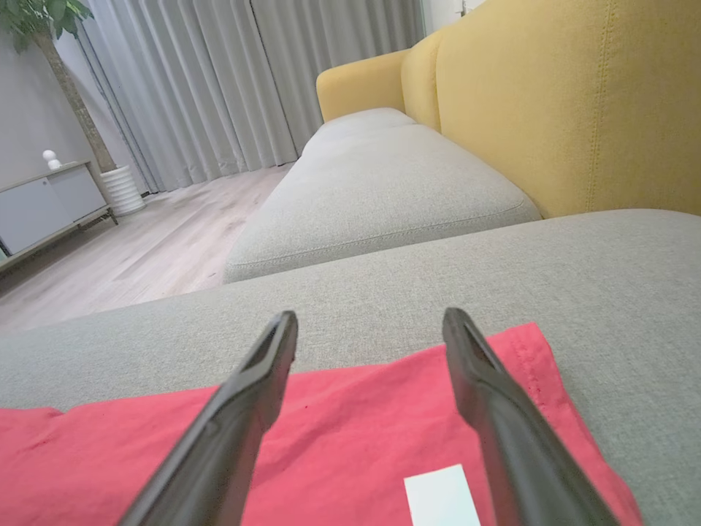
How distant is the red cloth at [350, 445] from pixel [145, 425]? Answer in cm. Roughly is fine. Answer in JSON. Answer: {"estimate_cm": 13}
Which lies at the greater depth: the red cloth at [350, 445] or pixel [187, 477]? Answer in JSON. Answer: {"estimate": "red cloth at [350, 445]"}
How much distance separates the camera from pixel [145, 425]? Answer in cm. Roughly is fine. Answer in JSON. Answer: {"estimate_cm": 22}
